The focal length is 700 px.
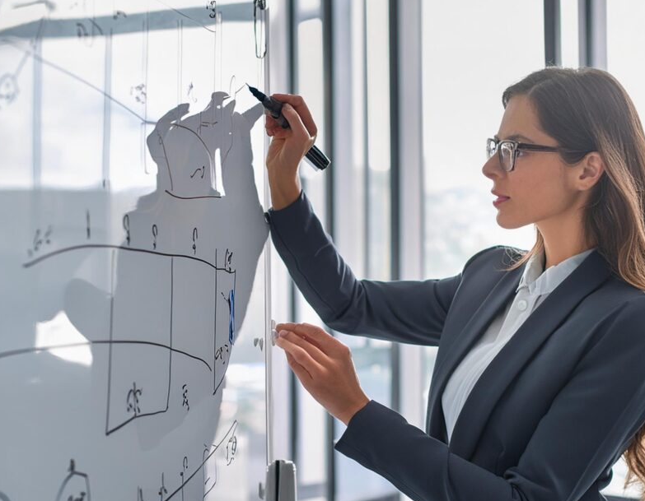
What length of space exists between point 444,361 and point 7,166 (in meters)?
0.90

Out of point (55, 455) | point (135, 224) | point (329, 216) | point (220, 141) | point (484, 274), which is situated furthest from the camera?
point (329, 216)

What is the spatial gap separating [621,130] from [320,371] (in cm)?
63

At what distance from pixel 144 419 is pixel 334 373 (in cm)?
39

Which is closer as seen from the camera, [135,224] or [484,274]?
[135,224]

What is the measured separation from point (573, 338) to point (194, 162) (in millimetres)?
585

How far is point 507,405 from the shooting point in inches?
40.5

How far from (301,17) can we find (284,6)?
88 mm

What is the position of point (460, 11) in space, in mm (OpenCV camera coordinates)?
(610, -1051, 3140)

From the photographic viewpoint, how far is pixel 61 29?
53cm

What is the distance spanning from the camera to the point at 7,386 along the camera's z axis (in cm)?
46

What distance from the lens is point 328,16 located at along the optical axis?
3.17 meters

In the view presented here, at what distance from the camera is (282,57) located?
322cm

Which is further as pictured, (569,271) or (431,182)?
(431,182)

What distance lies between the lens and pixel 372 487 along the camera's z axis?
315 centimetres

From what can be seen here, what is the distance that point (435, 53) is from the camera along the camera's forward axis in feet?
10.4

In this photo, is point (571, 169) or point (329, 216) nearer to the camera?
point (571, 169)

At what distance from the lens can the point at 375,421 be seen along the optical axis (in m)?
0.99

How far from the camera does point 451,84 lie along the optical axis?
124 inches

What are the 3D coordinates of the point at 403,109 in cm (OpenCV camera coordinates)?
(35, -62, 311)

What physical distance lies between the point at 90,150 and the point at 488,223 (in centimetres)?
271

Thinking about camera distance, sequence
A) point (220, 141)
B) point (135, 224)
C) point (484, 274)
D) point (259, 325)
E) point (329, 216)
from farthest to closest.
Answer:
point (329, 216) → point (484, 274) → point (259, 325) → point (220, 141) → point (135, 224)

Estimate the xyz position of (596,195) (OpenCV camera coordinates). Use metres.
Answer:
(0.45, -0.09, 1.15)
